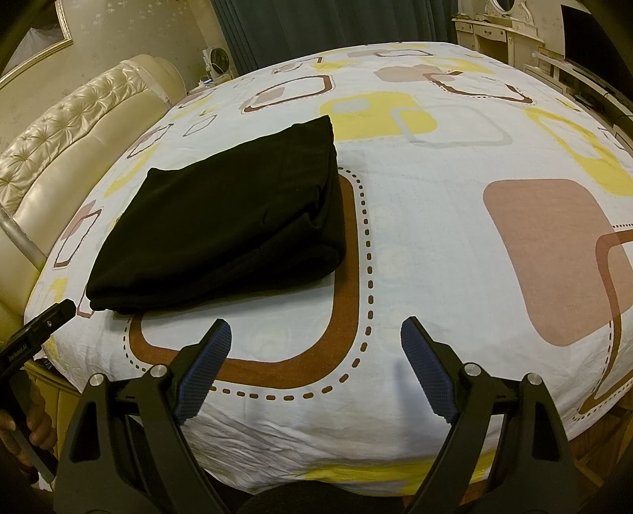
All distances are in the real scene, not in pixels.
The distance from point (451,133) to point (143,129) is 1515 mm.
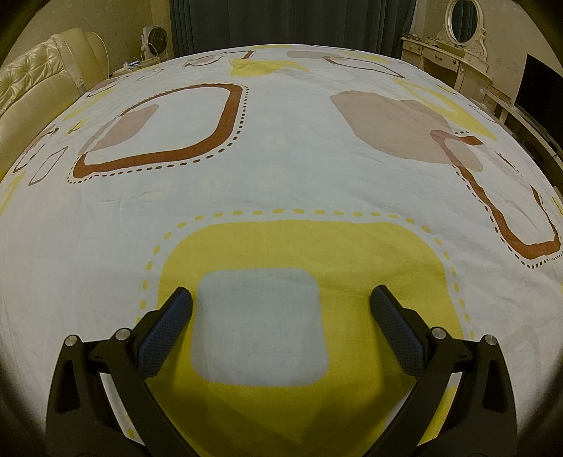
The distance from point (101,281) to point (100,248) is 28 mm.
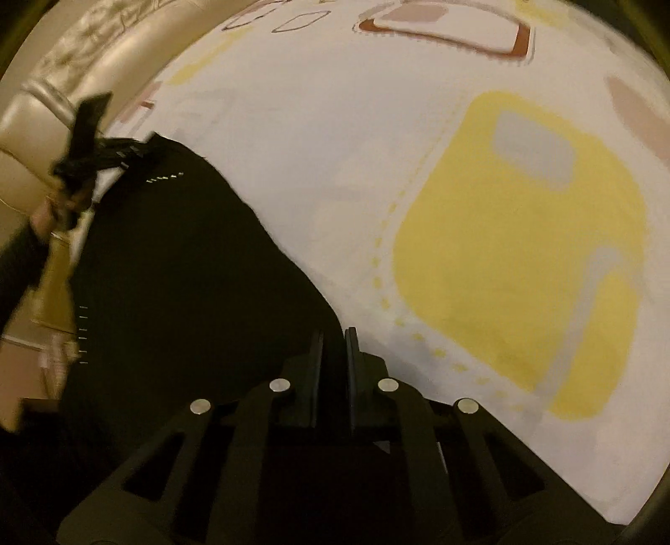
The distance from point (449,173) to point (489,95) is 99 mm.
